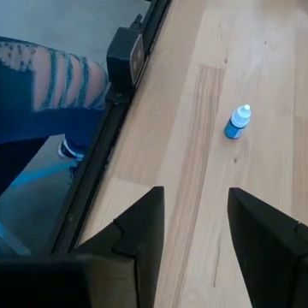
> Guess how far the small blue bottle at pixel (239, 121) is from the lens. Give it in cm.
28 cm
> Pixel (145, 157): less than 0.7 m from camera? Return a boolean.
True
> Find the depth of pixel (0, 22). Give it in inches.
58 in
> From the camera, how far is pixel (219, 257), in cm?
25 cm
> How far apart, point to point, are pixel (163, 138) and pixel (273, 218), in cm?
23 cm
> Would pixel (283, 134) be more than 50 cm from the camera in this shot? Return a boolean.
False
